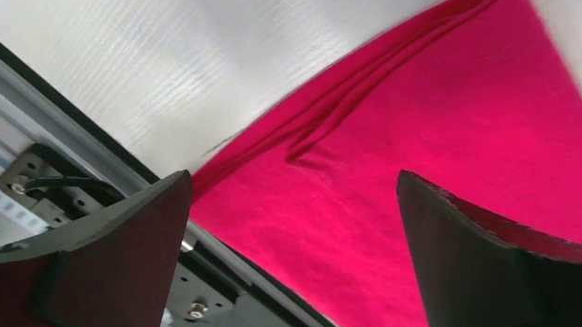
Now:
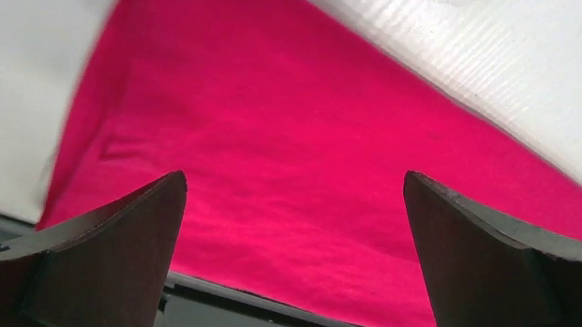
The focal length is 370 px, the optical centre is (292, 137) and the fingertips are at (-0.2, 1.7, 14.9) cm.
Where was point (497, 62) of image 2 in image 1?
out of view
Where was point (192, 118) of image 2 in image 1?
[396, 152]
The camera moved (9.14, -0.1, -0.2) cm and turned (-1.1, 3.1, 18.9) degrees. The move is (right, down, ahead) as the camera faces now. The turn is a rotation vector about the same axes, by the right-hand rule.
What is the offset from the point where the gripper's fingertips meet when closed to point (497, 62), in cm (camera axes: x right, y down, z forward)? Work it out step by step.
In image 1: out of view, so can't triangulate
Depth by eye ≈ 17.6 cm
Right of the camera ≈ 9.9 cm
Down from the camera ≈ -3.6 cm
Offset = (right, down, depth) − fingertips = (9.9, -3.6, 17.6) − (-0.2, 1.7, 14.9) = (10.1, -5.3, 2.7) cm
Between the fingers? no
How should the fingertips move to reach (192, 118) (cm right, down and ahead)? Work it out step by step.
In image 1: (396, 152)
Lens distortion: small
Corrected for the turn = (396, 152) rotated by (1.1, -3.1, -18.9) degrees = (373, 114)
Parallax in x = 373 − 192 = 181 px
Pixels from centre = 373 − 292 = 81 px
Depth = (focal length × move right − pixels from centre × move ahead) ÷ parallax = (370 × 9.14 − 81 × (-0.2)) ÷ 181 = (3381.8 − (-16.2)) ÷ 181 = 3398 ÷ 181 = 18.8 cm
Right of the camera = (x − centre x) × depth ÷ focal length = (192 − 292) × 18.8 ÷ 370 = -5.1 cm
Down from the camera = (y − centre y) × depth ÷ focal length = (118 − 137) × 18.8 ÷ 370 = -1.0 cm
Offset = (right, down, depth) − fingertips = (-5.1, -1.0, 18.8) − (-0.2, 1.7, 14.9) = (-4.9, -2.7, 3.9) cm
Between the fingers? no
